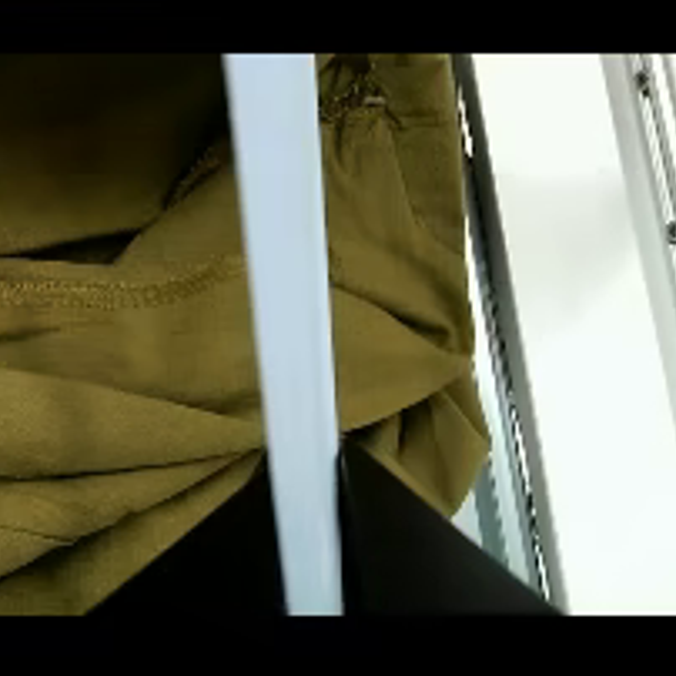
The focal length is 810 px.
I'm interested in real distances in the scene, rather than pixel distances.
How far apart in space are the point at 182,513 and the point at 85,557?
0.028m

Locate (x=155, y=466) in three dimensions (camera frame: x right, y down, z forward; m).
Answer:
(-0.049, 0.035, 0.214)

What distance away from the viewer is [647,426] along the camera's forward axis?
1.094 ft

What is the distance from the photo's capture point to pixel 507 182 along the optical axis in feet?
1.100

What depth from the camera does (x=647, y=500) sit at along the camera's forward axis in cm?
32.8

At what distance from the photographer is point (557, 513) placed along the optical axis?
0.318 metres

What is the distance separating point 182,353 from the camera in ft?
0.700

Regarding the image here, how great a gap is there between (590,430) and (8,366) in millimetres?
225

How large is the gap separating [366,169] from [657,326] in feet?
0.513

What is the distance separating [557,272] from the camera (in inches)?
13.16

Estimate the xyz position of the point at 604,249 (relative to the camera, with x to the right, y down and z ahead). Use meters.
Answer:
(0.111, -0.037, 0.341)

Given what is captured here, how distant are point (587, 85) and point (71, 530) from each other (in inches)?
10.93

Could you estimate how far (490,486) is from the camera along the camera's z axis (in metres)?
0.310

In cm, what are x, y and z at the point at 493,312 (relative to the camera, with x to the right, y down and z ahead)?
(6.2, -1.0, 32.7)

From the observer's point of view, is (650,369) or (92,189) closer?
(92,189)

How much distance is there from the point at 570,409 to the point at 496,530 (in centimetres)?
5.8

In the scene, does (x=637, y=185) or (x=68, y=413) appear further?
(x=637, y=185)

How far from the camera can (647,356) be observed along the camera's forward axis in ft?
1.109

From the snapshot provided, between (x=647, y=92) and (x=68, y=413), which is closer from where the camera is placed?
(x=68, y=413)

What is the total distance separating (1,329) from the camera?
204mm

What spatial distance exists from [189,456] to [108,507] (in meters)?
0.024
